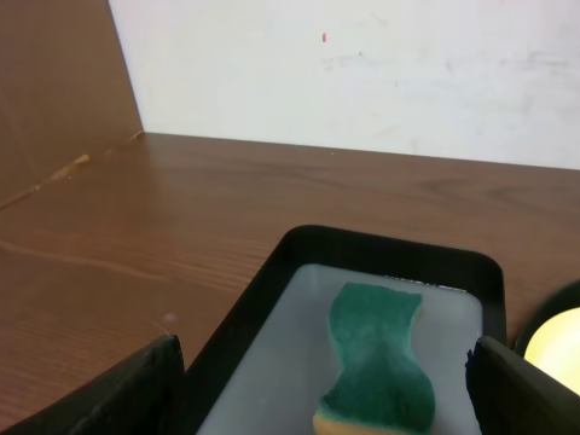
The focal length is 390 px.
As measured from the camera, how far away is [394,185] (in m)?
0.511

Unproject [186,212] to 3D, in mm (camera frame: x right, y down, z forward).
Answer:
(-125, -7, 494)

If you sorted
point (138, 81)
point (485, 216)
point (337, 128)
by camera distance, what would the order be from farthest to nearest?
point (138, 81) > point (337, 128) > point (485, 216)

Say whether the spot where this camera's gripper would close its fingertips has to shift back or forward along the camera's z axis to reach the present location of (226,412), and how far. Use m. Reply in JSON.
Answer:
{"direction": "forward", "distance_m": 0.167}

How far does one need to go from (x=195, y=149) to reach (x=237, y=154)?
0.080 meters

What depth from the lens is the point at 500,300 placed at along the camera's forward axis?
0.935 feet

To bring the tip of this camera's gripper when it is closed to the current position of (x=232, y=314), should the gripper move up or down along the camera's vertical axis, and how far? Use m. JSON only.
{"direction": "down", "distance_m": 0.036}

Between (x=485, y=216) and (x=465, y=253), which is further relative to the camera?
(x=485, y=216)

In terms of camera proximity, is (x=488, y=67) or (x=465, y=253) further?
(x=488, y=67)

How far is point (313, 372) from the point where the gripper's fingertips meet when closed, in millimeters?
203

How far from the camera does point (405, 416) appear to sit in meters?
0.216

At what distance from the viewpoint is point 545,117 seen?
0.494 m

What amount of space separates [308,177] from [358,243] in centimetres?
21.2

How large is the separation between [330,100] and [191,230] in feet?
0.935

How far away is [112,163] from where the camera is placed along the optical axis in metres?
0.634

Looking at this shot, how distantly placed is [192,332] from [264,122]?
0.404 meters

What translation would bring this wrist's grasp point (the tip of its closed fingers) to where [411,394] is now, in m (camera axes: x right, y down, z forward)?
(0.064, 0.072, 0.132)

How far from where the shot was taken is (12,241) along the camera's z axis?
46.9cm

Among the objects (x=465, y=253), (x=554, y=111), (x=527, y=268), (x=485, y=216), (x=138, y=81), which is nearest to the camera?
(x=465, y=253)

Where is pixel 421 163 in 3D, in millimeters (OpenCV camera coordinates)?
(192, -79, 559)

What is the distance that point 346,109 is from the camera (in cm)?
58.3

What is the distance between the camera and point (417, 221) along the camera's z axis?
43.6 centimetres

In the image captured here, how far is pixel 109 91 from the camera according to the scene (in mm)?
664

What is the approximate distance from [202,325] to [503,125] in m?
0.465

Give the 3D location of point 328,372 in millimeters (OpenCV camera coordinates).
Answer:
(28, 112, 280)

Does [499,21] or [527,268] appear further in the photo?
[499,21]

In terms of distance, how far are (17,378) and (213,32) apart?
498 millimetres
